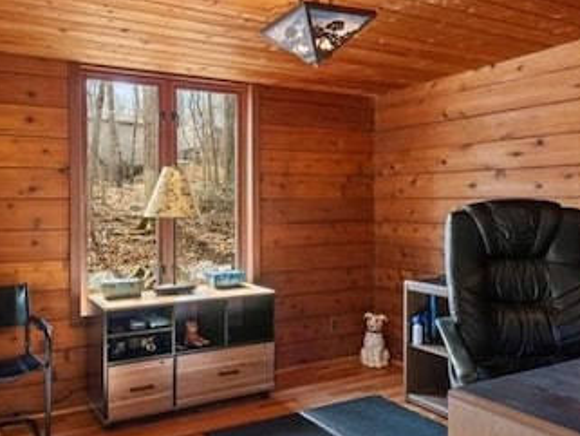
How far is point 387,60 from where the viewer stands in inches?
135

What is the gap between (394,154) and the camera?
431cm

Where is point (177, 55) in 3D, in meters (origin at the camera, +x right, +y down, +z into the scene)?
(-0.65, -0.93, 3.12)

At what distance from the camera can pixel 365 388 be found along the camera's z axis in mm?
3725

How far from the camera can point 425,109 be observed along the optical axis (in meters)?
4.08

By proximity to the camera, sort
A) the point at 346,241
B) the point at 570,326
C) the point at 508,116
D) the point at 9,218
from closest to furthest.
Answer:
the point at 570,326 < the point at 9,218 < the point at 508,116 < the point at 346,241

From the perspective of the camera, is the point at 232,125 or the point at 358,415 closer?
the point at 358,415

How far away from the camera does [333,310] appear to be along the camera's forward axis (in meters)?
4.28

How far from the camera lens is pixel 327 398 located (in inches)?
138

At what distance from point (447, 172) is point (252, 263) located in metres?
1.45

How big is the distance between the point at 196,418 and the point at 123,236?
118 centimetres

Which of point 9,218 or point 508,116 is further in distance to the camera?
point 508,116

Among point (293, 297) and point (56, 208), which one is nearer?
point (56, 208)

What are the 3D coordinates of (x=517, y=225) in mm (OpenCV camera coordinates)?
(919, 30, 2434)

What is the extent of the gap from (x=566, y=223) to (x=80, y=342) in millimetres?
2593

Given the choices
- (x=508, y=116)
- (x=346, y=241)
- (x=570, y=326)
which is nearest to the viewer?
(x=570, y=326)

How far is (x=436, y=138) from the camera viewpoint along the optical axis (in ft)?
13.1

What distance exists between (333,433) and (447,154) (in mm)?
1999

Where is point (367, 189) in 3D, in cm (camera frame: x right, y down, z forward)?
(58, -23, 446)

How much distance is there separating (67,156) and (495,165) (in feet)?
8.54

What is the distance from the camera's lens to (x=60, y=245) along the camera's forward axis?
3107mm

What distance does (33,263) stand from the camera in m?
3.02

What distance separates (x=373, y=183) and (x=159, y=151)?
1780 mm
